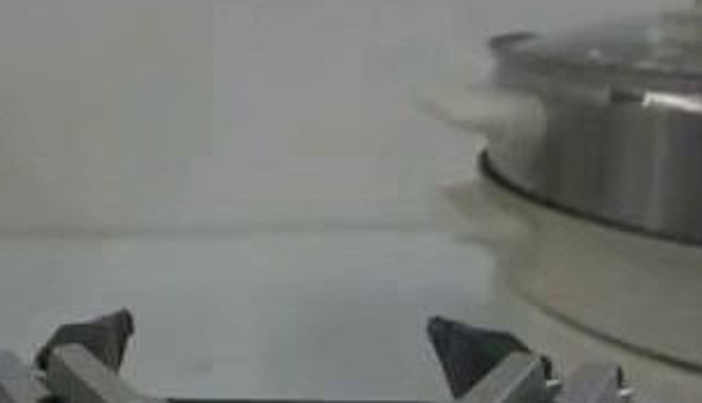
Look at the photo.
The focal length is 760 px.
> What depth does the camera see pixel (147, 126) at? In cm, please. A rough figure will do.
I'd say 73cm.
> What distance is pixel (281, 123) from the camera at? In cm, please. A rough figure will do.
It's about 75cm away.
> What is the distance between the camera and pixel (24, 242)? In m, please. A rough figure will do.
0.72m from the camera.
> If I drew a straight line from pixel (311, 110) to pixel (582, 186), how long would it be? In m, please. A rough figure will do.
About 0.42m apart.
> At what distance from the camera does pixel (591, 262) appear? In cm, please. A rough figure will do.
It's 37cm away.
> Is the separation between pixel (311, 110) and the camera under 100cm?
yep
